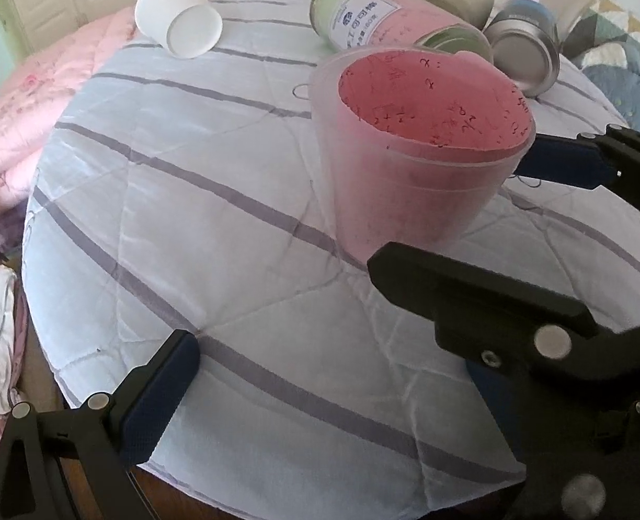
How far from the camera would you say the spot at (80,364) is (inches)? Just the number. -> 4.3
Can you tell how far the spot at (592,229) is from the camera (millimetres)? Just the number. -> 129
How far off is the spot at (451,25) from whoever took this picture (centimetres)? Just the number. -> 11.3
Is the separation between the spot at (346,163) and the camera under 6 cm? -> no
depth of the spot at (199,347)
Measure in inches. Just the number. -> 4.4
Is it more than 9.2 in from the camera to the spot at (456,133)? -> no
